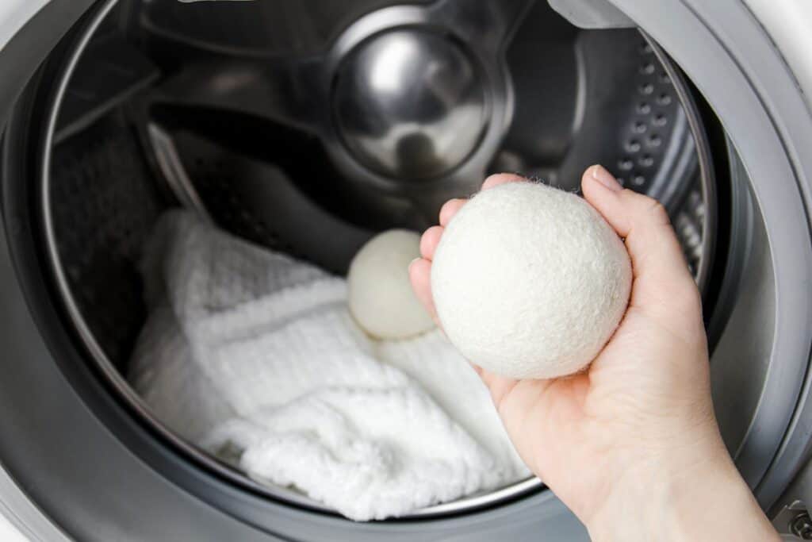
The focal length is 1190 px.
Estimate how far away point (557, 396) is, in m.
0.47
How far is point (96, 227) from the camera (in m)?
0.61
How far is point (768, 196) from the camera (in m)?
0.40
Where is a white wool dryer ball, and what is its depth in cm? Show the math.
Location: (530, 281)
Opposite edges: (446, 229), (613, 332)
Size in pixels = √((613 - 446)² + (332 - 229)²) = 196 px
True size ≈ 7.0 cm
Distance = focal length · true size / size in pixels = 1190 · 7.0 / 196 = 42.5 cm
